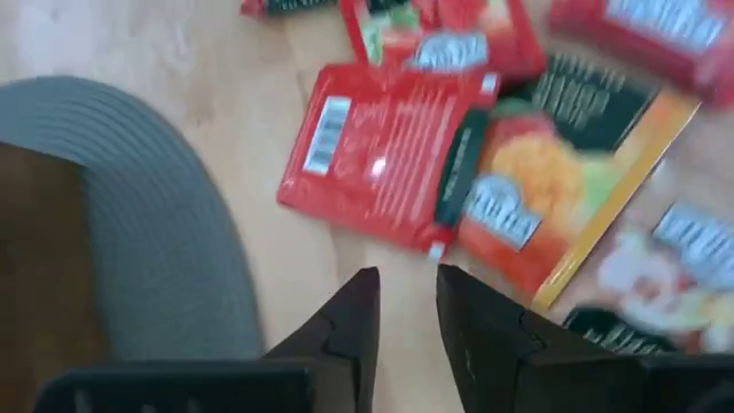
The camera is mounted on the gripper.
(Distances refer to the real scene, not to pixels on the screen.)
Give an estimate of the distance between the spot at pixel (411, 272) and the spot at pixel (341, 303). Tell me briefly.
Approximately 5.6 cm.

Could you tell me how far apart the spot at pixel (13, 282) and the spot at pixel (408, 110) really are? Tell me briefly.
Straight line: 17.1 cm.

From where the camera sits, does the spot at pixel (547, 205) lie nearer than the spot at pixel (365, 350)?
no

